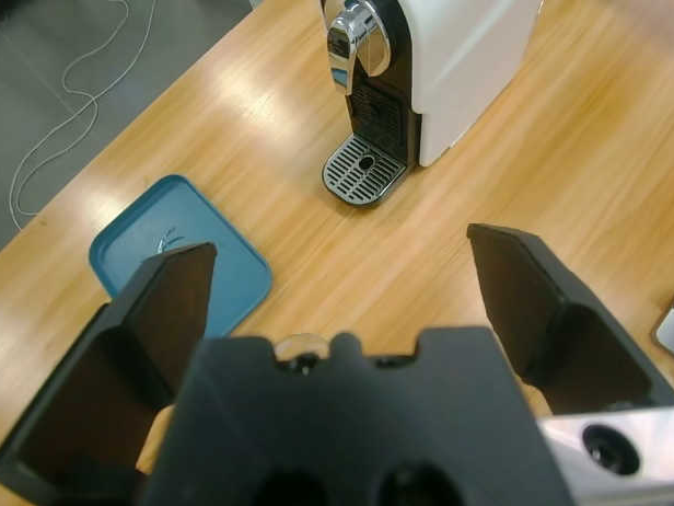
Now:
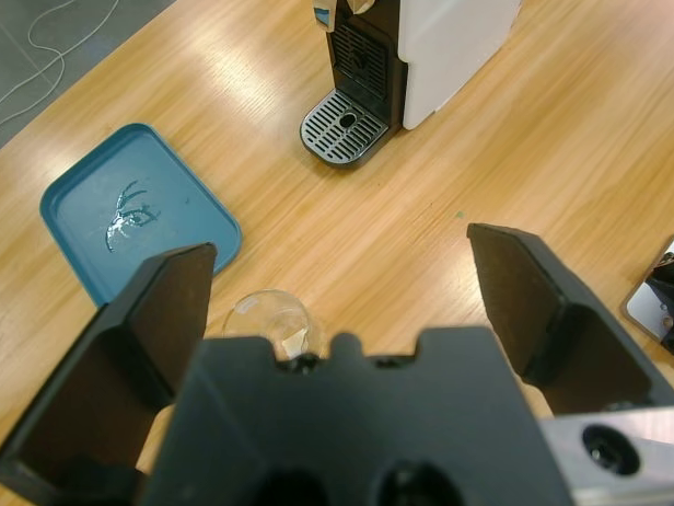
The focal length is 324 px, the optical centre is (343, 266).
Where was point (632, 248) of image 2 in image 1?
[659, 272]
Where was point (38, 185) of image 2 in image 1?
[86, 235]
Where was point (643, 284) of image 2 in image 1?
[672, 310]
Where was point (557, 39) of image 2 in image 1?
[568, 67]
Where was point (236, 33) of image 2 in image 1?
[260, 83]
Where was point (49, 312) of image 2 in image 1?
hidden
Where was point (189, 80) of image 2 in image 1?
[219, 131]
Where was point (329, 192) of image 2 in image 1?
[352, 230]
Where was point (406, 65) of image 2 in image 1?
[420, 115]
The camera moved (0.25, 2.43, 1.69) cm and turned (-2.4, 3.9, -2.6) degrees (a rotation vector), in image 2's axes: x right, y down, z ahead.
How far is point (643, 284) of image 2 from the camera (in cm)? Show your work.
Same point in image 1: (672, 310)
Lens distortion: too large to triangulate
Depth ≈ 29.6 cm
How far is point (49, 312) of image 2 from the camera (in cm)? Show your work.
Same point in image 1: hidden, so can't triangulate
Depth ≈ 36.1 cm
